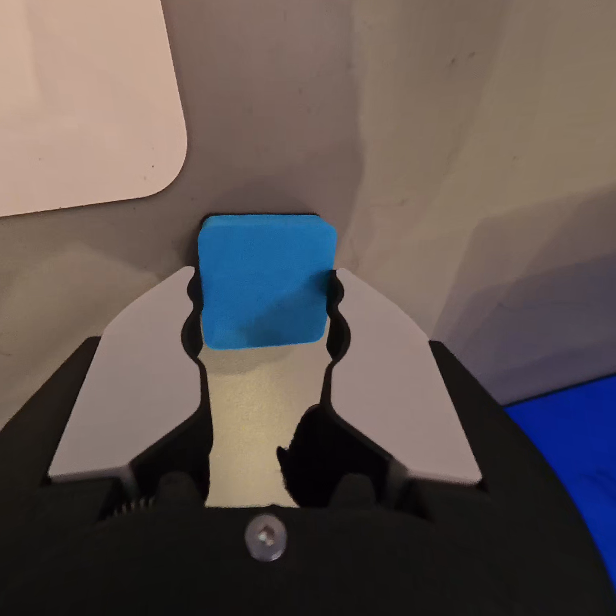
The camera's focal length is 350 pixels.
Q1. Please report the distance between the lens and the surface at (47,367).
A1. Roughly 5.5 inches from the viewpoint.

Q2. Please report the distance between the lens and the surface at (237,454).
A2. Roughly 7.7 inches from the viewpoint.

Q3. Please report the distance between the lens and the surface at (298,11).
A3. Roughly 4.3 inches from the viewpoint.

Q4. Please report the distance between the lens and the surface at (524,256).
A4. Roughly 7.1 inches from the viewpoint.

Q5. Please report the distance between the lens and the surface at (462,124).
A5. Roughly 5.6 inches from the viewpoint.

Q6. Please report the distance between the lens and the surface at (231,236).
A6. Roughly 4.6 inches from the viewpoint.

